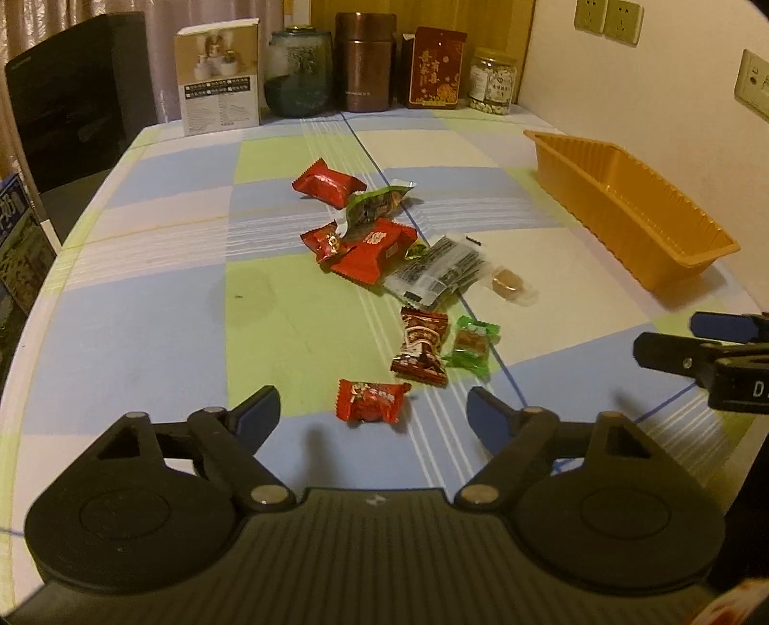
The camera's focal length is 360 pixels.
Input: Could you tell me how far apart the green candy at (x=473, y=345) and the big red pack at (x=377, y=250) really are? No need to be exact. Spell it out.
Output: Ten centimetres.
Input: What's the as-the-crow-flies distance from the wrapped amber sweet at (x=509, y=284) to the tabletop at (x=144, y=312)? No need to be exact. Spell it out.
Output: Twenty-nine centimetres.
Input: Which one is more in the foreground, the green candy at (x=473, y=345) or the big red pack?
Output: The green candy.
Input: Can u tell how long the small red candy at (x=372, y=401) is
No need to be exact. Spell it out.
Output: Four centimetres.
